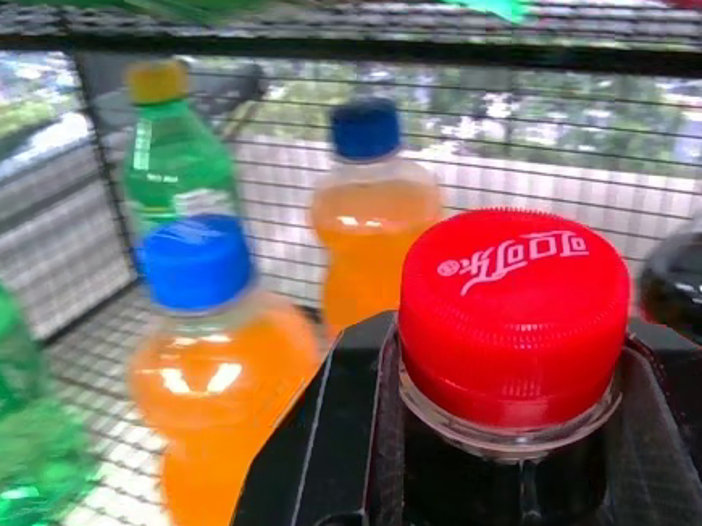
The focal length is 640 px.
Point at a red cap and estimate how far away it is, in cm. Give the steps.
Location: (513, 294)
Edge pixels: (401, 309), (624, 331)
Apparent size = √((624 − 401)² + (331 − 309)²) = 224 px
True size ≈ 2.6 cm
Distance from the camera = focal length × true size / apparent size = 640 × 2.6 / 224 = 7.4 cm
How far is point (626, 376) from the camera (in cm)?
8.0
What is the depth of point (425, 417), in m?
0.079
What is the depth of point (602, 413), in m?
0.078
